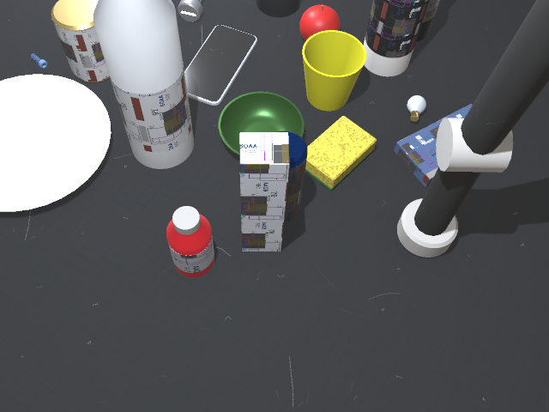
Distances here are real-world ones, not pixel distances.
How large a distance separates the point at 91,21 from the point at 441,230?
0.538 metres

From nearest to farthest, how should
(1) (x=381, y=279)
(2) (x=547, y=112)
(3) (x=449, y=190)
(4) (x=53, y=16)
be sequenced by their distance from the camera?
(3) (x=449, y=190), (1) (x=381, y=279), (4) (x=53, y=16), (2) (x=547, y=112)

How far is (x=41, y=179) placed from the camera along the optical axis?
787 millimetres

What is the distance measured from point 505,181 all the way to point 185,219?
0.457m

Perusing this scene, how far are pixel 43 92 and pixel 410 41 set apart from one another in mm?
540

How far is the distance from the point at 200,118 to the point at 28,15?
354mm

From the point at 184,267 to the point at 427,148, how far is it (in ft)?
1.221

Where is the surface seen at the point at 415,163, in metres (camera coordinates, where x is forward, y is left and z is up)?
(0.800, -0.193, 0.058)

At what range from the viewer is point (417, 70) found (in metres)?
0.915

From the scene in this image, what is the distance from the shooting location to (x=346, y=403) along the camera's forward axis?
0.657 m

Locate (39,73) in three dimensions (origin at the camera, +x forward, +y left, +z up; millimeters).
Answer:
(886, 357, 201)

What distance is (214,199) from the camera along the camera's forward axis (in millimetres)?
785

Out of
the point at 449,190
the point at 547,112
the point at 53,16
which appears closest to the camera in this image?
the point at 449,190

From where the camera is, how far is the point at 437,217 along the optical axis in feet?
2.267

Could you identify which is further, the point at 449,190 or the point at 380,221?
the point at 380,221

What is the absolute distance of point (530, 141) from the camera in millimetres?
853

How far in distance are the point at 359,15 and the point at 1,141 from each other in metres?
0.593

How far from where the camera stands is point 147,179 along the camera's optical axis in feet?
2.615

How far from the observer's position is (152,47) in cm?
61.7

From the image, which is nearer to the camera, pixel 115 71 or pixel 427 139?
pixel 115 71

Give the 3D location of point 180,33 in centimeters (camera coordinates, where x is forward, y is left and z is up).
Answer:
(93.9, 15.1, 27.8)

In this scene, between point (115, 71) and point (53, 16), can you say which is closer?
point (115, 71)

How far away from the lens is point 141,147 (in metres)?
0.769
